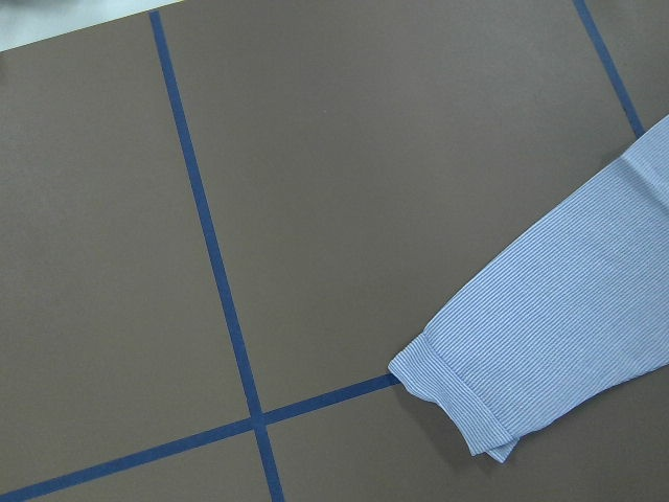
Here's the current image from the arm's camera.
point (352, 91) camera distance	0.451m
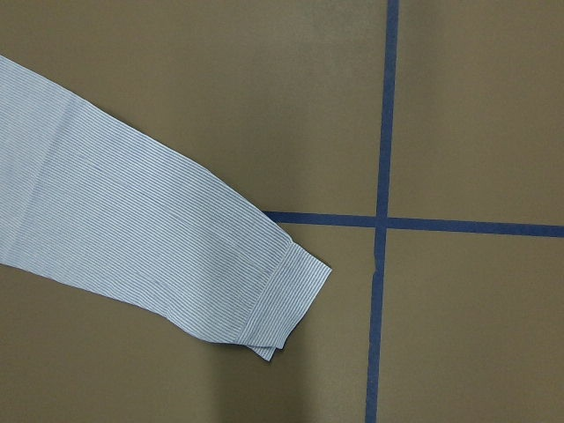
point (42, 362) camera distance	0.399m
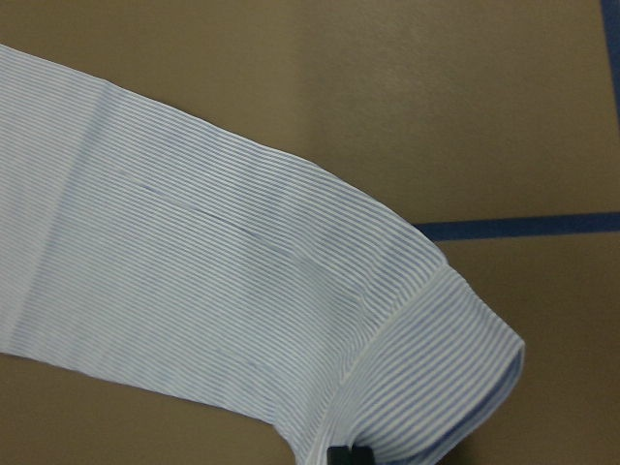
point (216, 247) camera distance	0.261m
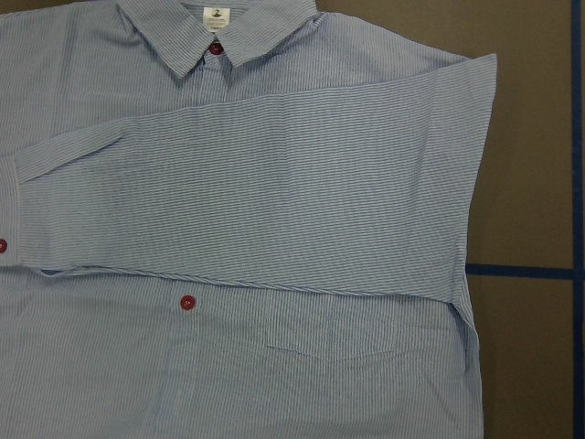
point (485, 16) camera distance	0.415m
